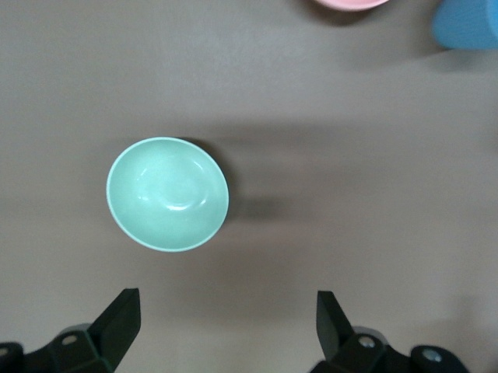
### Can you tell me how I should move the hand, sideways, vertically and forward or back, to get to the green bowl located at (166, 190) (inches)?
3.7 in to the left, 1.2 in up, 8.9 in forward

